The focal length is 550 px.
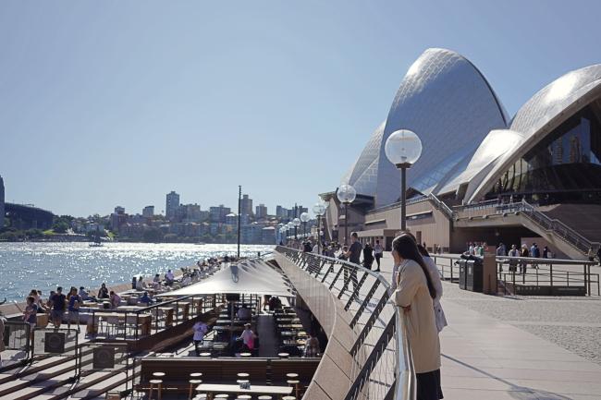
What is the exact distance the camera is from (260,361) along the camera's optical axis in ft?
31.1

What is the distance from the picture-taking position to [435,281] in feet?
13.9

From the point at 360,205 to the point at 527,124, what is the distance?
3043 centimetres

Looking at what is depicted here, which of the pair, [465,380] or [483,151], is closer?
[465,380]

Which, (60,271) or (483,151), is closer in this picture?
(483,151)

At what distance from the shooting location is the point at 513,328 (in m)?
8.38

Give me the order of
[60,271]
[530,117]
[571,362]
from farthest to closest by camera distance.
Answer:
[60,271] > [530,117] > [571,362]

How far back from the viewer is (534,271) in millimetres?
20188

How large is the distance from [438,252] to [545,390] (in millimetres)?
35479

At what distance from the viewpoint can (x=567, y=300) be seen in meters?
13.0

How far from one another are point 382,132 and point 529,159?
101 ft

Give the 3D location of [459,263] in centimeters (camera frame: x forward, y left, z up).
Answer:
(1520, -442, -177)

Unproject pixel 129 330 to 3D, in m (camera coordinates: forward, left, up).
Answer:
(14.34, 4.46, -3.40)

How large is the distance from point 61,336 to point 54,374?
90 cm

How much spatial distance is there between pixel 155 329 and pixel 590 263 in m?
11.3

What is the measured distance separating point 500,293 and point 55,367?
35.3 feet

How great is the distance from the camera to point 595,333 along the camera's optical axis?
8172 mm

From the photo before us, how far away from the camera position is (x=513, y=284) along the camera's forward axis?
46.9ft

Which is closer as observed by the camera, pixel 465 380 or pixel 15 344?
pixel 465 380

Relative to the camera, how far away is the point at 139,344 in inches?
504

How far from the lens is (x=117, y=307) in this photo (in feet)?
59.8

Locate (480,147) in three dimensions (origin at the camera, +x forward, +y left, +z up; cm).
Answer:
(4541, -1488, 436)

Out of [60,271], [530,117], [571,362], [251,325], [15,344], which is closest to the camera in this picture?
[571,362]
